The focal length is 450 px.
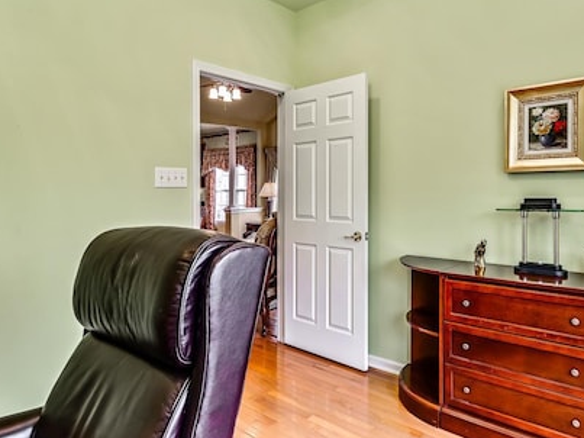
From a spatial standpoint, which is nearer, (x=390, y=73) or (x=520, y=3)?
(x=520, y=3)

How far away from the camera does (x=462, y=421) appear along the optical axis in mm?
2152

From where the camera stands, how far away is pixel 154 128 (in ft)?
8.50

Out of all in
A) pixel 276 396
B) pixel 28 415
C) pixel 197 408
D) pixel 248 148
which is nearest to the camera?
pixel 197 408

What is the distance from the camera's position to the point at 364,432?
223 centimetres

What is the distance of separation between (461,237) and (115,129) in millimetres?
2033

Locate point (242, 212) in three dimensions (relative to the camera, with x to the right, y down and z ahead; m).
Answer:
(-0.85, -0.13, 7.89)

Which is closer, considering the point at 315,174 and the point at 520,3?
the point at 520,3

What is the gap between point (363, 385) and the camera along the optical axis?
276 centimetres

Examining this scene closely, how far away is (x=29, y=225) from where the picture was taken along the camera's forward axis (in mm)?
2157

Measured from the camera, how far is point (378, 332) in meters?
3.00

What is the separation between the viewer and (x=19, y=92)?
209 centimetres

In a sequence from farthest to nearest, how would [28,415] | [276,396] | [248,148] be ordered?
1. [248,148]
2. [276,396]
3. [28,415]

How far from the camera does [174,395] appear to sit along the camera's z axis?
96cm

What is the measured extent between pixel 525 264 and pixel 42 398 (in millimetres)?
2440

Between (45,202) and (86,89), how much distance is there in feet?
1.99

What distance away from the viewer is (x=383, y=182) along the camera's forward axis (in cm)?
293

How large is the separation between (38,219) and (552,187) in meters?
2.55

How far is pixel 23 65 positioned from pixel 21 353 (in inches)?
52.5

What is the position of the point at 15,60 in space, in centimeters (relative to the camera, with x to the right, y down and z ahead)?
(-127, -73, 207)

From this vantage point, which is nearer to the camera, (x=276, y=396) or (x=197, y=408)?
(x=197, y=408)

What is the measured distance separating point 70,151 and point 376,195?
5.98 feet

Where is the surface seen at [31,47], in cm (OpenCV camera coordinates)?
(-122, -81, 211)
